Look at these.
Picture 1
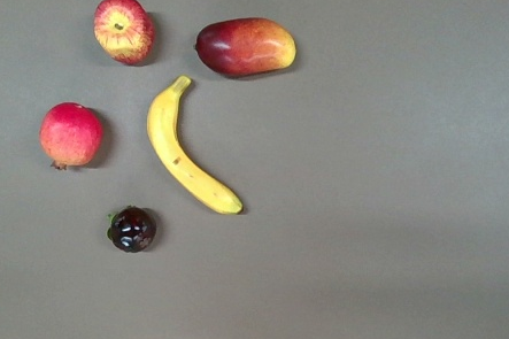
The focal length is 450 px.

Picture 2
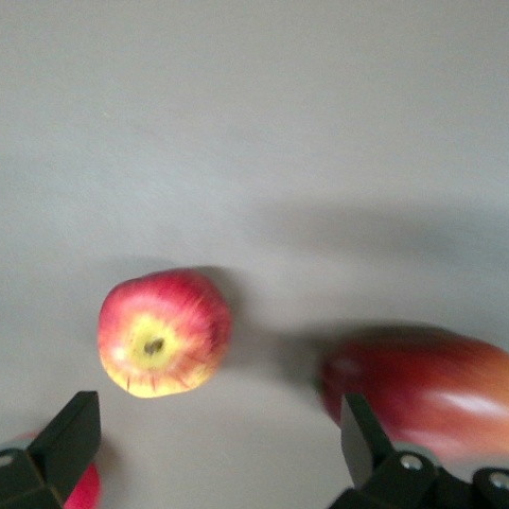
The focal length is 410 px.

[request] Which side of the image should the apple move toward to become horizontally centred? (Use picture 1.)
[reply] Right.
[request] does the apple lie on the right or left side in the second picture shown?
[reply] Left.
